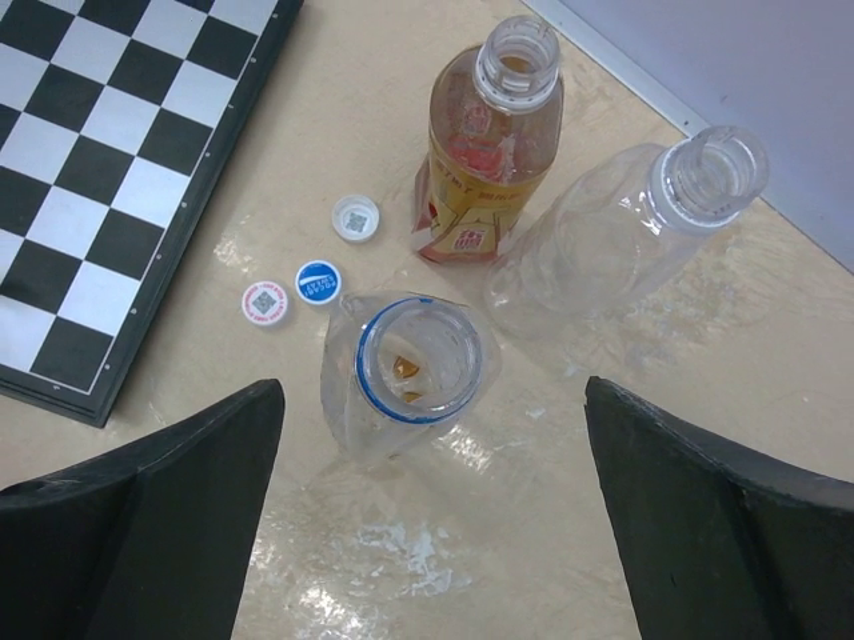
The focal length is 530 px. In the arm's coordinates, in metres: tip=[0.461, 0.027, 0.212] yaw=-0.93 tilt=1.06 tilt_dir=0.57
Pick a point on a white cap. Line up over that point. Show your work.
White cap: pixel (354, 212)
Spot straight below the gripper: (394, 407)
Error right in the image ≈ -0.030 m
Error up in the image ≈ 0.126 m
Image right, in the arm's axes = (cos(yaw), sin(yaw)) = (cos(-0.93), sin(-0.93)) = (0.598, -0.802)
Image up, in the arm's axes = (-sin(yaw), cos(yaw)) = (0.802, 0.598)
Move = error right * image right + error up * image up = -0.030 * (0.598, -0.802) + 0.126 * (0.802, 0.598) = (0.083, 0.099) m
New position = tip + move = (0.461, 0.027) + (0.083, 0.099) = (0.544, 0.126) m
Distance to move = sqrt(0.083^2 + 0.099^2) = 0.129 m
Lined up before moving (within 0.02 m)? 0.129 >= 0.02, so no
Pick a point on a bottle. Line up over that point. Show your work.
Bottle: pixel (497, 100)
Spot straight below the gripper: (394, 407)
Error right in the image ≈ 0.026 m
Error up in the image ≈ 0.109 m
Image right, in the arm's axes = (cos(yaw), sin(yaw)) = (cos(-0.93), sin(-0.93)) = (0.598, -0.802)
Image up, in the arm's axes = (-sin(yaw), cos(yaw)) = (0.802, 0.598)
Move = error right * image right + error up * image up = 0.026 * (0.598, -0.802) + 0.109 * (0.802, 0.598) = (0.103, 0.044) m
New position = tip + move = (0.461, 0.027) + (0.103, 0.044) = (0.564, 0.071) m
Distance to move = sqrt(0.103^2 + 0.044^2) = 0.112 m
Lined up before moving (within 0.02 m)? 0.112 >= 0.02, so no
